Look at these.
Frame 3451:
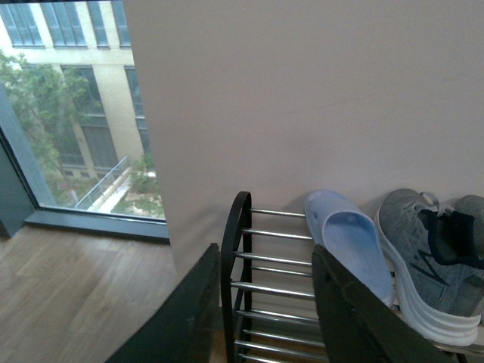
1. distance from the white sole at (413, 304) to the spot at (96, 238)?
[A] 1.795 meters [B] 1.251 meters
[B] 1.251 meters
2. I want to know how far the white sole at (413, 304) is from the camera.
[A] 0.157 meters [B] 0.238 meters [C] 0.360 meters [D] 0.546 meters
[C] 0.360 meters
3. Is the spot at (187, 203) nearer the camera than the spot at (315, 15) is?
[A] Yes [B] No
[B] No
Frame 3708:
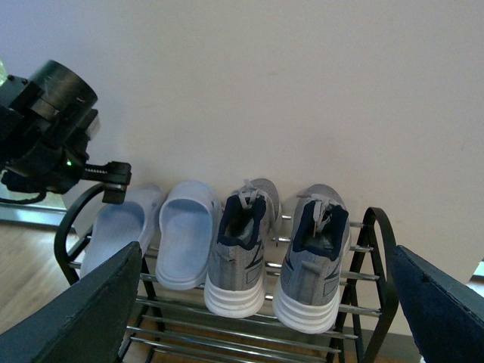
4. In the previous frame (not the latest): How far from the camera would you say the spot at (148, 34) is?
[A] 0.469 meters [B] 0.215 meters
[A] 0.469 meters
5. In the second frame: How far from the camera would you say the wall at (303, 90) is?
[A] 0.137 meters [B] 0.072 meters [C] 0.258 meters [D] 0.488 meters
[D] 0.488 meters
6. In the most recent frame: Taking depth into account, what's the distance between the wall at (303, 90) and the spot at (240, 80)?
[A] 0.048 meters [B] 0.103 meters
[B] 0.103 meters
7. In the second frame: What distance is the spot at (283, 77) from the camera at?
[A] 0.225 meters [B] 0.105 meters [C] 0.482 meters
[C] 0.482 meters
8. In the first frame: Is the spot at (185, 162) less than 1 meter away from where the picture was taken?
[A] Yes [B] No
[A] Yes
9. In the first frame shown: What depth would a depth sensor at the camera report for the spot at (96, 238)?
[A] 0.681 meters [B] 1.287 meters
[B] 1.287 meters
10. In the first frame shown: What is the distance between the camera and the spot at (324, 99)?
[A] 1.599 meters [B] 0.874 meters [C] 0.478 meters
[C] 0.478 meters
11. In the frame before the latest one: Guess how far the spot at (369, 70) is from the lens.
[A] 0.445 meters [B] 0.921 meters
[A] 0.445 meters
